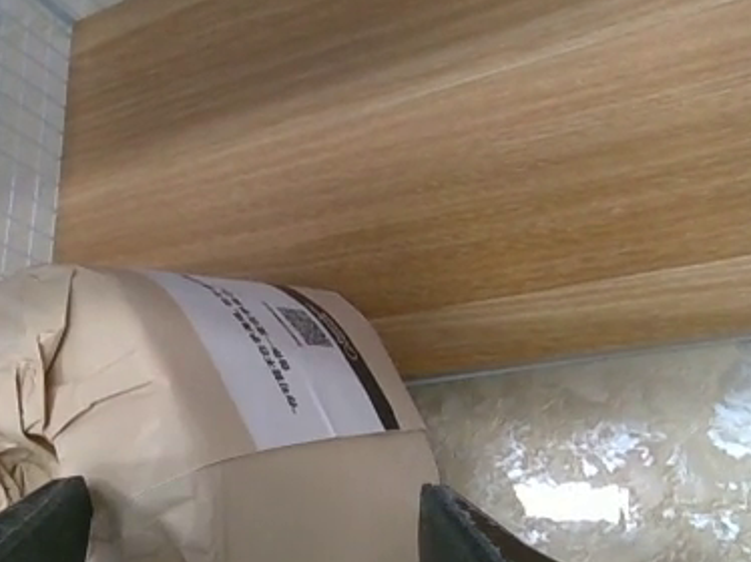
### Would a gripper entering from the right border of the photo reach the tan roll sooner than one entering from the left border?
No

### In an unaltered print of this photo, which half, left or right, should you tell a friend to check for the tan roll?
Left

